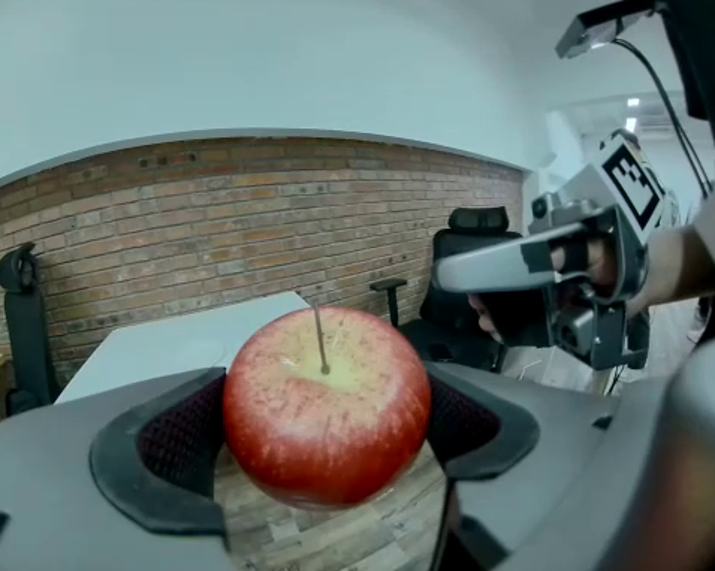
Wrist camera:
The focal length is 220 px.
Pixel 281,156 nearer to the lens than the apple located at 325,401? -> no
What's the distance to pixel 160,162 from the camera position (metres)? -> 0.551 m
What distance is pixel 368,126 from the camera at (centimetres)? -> 83.9 cm
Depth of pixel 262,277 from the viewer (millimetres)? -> 881 mm
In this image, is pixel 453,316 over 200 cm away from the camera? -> no
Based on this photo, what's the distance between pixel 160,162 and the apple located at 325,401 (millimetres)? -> 955 mm
